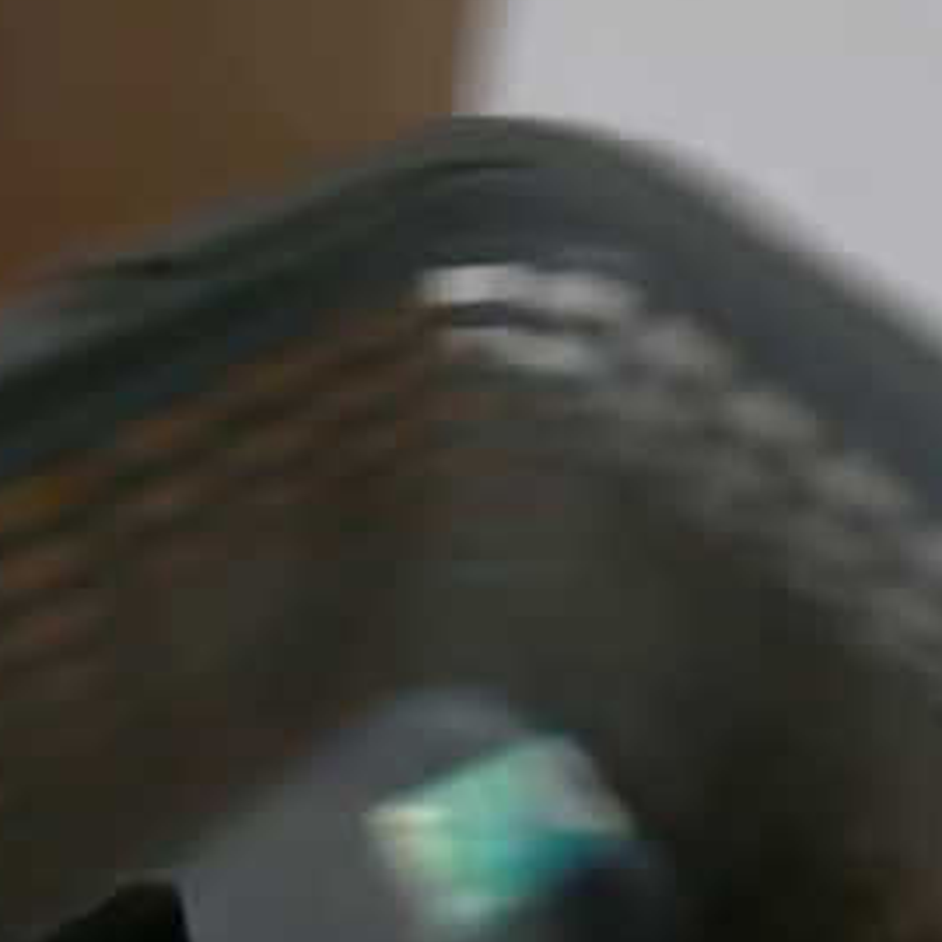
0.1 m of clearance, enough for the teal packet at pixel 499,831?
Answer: yep
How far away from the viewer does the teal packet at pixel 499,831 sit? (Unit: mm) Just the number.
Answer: 453
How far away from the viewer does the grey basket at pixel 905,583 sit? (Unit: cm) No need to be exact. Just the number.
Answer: 34
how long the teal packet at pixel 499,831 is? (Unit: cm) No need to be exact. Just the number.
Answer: 9
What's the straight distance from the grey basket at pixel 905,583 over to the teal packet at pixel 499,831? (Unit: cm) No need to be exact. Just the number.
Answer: 20
